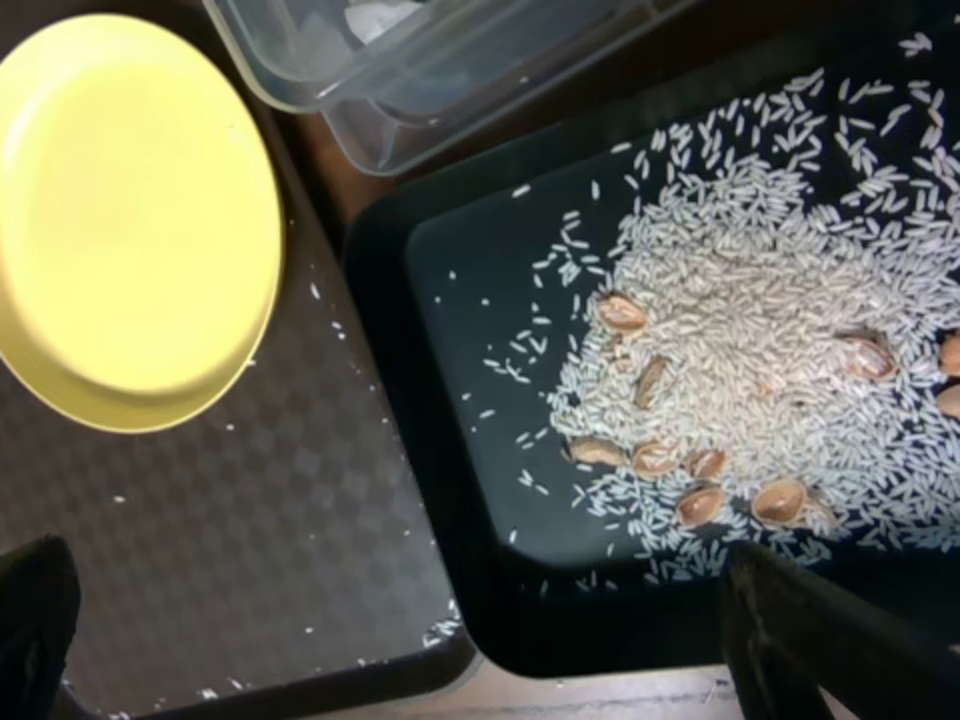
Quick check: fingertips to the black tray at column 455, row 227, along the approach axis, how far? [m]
About 0.183m.

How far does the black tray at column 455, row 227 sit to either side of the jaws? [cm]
Right: 2.5cm.

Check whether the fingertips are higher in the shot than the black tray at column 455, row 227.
No.

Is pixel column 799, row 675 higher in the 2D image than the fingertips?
No.

